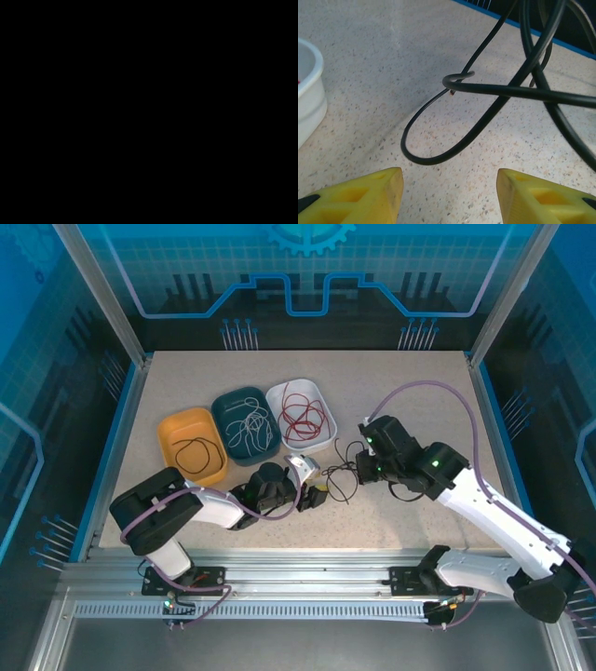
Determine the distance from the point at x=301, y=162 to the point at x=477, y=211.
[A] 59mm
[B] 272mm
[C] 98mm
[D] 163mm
[D] 163mm
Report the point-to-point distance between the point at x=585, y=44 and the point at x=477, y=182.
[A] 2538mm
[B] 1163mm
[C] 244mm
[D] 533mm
[D] 533mm
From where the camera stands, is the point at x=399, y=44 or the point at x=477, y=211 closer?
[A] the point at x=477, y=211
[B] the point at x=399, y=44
[A] the point at x=477, y=211
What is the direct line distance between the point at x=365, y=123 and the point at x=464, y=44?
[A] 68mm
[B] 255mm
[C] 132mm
[B] 255mm
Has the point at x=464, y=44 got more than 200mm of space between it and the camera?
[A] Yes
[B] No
[A] Yes
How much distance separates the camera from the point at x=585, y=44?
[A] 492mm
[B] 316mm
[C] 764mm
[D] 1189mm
[A] 492mm
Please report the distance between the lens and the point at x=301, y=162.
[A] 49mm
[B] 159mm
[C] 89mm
[B] 159mm
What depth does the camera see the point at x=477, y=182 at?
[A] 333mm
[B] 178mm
[B] 178mm
